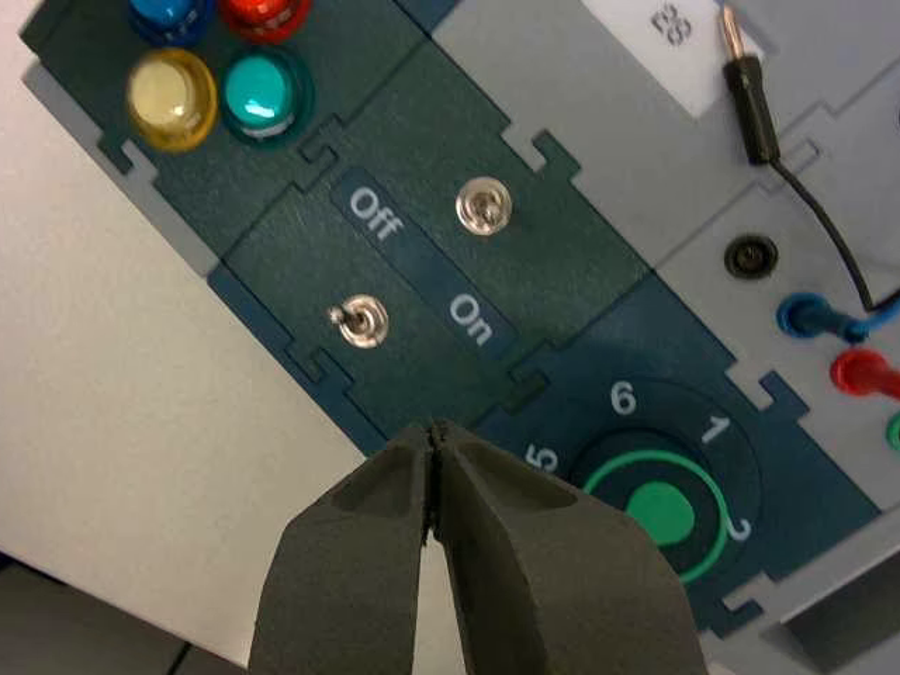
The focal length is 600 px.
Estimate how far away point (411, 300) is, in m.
0.197
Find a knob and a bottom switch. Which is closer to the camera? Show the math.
Knob: at (660, 512), depth ~ 17.0 cm
Bottom switch: at (359, 321), depth ~ 20.1 cm
Compare the depths: 17.0 < 20.1
Answer: knob
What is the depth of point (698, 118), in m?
0.174
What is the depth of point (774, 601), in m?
0.189
